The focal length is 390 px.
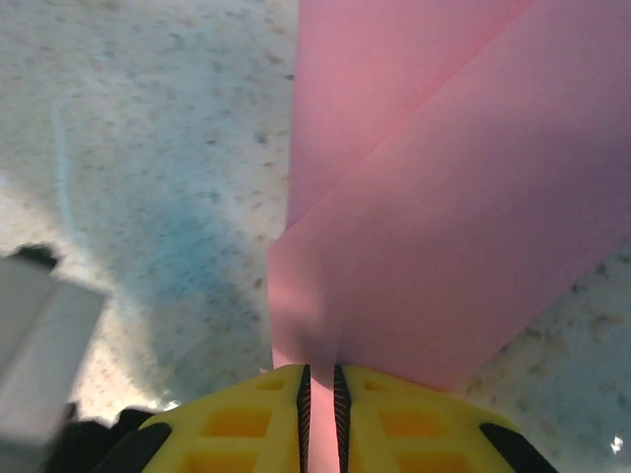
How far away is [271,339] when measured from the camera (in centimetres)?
11.7

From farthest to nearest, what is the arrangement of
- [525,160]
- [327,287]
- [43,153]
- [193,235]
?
[43,153] > [193,235] > [327,287] > [525,160]

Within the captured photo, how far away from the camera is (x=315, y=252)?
3.77 inches

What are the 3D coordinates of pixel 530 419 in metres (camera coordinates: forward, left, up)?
(0.078, -0.044, -0.037)

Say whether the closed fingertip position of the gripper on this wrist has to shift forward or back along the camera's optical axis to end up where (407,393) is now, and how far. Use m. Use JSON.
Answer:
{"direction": "back", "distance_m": 0.020}

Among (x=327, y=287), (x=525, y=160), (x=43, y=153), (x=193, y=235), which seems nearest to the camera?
(x=525, y=160)

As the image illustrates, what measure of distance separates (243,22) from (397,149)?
0.175ft

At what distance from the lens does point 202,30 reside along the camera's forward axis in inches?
4.10

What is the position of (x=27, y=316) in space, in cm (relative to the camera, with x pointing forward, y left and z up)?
(6.5, 5.0, -1.3)

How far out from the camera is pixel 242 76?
0.100 metres

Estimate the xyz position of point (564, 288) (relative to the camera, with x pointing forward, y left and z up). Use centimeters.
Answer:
(6.9, -4.5, -0.9)

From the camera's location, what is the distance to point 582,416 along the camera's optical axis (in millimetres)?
73

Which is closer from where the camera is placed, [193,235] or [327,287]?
[327,287]

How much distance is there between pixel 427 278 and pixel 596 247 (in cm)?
3.0

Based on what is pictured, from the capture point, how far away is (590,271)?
0.066 m

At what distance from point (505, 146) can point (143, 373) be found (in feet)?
0.571

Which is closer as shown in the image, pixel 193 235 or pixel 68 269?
pixel 193 235

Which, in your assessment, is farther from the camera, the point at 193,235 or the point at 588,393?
the point at 193,235

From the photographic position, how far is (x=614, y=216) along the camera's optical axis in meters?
0.062

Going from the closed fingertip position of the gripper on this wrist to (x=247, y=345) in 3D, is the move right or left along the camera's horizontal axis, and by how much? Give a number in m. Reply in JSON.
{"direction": "left", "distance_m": 0.024}

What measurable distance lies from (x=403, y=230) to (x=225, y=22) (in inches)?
2.79

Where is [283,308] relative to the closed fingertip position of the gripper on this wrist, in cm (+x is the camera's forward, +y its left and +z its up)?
(1.3, 1.1, 1.6)

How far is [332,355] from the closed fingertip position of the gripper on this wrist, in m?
0.007

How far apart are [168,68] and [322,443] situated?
11.7cm

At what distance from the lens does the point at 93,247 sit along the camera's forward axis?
0.174 metres

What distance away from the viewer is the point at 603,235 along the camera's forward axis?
0.209 feet
